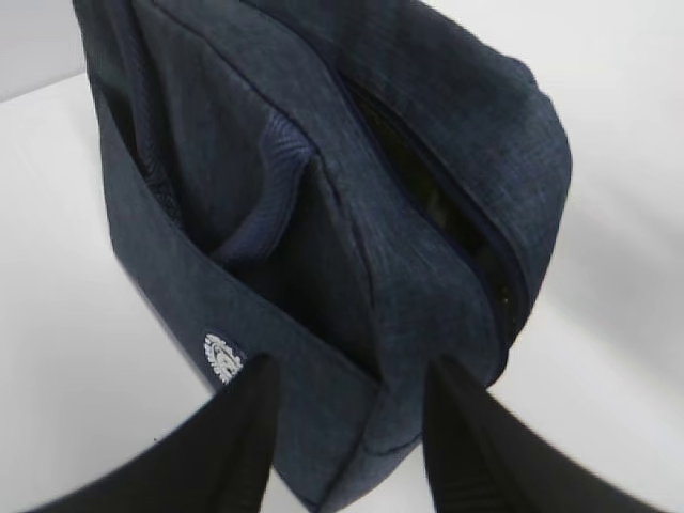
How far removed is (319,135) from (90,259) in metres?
0.263

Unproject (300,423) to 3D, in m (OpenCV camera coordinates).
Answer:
(-0.017, 0.076, 0.216)

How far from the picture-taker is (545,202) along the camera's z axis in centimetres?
17.6

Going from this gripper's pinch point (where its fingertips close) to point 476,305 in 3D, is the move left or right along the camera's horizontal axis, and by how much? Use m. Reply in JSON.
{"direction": "right", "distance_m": 0.040}

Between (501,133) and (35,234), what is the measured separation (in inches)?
13.07

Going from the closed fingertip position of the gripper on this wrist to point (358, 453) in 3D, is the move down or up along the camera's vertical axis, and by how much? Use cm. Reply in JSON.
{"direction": "down", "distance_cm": 4.9}

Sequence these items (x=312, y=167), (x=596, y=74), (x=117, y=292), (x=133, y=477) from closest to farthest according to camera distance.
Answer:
(x=133, y=477), (x=312, y=167), (x=117, y=292), (x=596, y=74)

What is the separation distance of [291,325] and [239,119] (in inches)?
2.94

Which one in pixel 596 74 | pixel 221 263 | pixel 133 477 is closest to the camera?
pixel 133 477

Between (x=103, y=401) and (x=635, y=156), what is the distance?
1.362 feet

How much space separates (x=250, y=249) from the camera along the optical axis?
0.200 meters

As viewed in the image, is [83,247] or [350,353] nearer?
[350,353]

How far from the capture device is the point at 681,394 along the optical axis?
0.305m

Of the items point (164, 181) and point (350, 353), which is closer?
point (350, 353)

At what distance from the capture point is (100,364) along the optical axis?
0.315 meters

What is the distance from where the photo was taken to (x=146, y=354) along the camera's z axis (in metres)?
0.319

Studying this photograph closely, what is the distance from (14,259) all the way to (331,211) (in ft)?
0.987

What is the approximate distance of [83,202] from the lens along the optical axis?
39.0 cm

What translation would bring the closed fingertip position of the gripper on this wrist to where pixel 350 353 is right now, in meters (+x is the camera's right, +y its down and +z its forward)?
(0.000, 0.007, 0.060)

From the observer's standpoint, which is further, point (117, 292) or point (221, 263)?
point (117, 292)

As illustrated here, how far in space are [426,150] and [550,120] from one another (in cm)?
4.6

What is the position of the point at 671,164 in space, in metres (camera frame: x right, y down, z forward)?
(0.256, -0.058, 0.412)

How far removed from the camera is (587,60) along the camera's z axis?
0.492 m

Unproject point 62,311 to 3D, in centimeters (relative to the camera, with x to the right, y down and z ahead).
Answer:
(-17.7, 4.6, 33.6)

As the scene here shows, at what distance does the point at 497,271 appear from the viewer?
0.565 ft

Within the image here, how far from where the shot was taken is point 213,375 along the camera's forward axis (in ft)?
0.871

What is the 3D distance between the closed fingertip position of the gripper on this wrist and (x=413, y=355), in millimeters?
50
